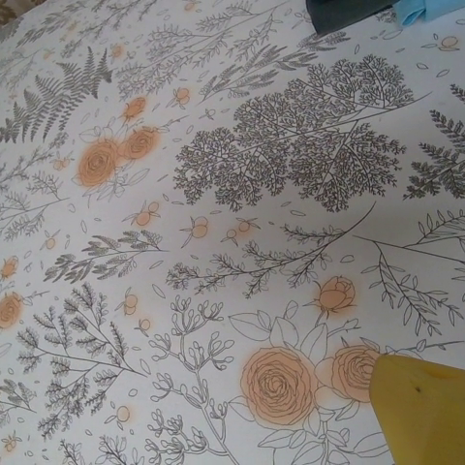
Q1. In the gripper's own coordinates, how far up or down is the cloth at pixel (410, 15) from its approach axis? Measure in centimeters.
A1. Up 9.5cm.

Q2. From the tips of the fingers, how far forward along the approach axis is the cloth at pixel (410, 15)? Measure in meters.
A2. Approx. 0.190m.

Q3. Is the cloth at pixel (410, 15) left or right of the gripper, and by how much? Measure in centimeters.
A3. Right 14.0cm.

